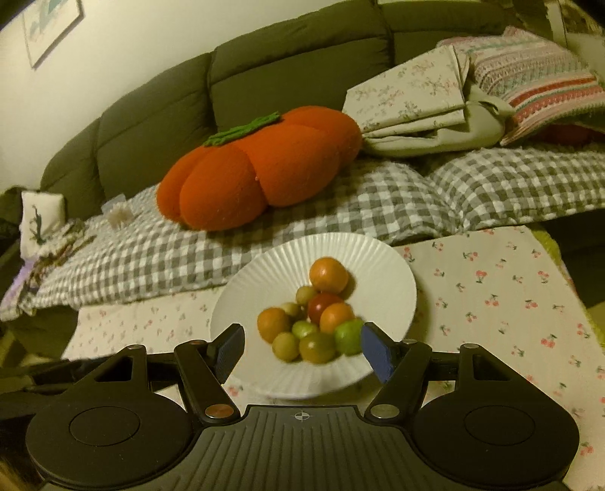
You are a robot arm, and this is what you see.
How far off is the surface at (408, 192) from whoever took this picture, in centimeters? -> Roughly 38.6 centimeters
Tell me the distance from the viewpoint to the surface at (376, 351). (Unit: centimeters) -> Roughly 11.1 centimeters
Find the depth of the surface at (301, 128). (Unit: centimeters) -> Roughly 37.0 centimeters
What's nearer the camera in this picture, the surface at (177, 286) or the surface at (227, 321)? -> The surface at (227, 321)
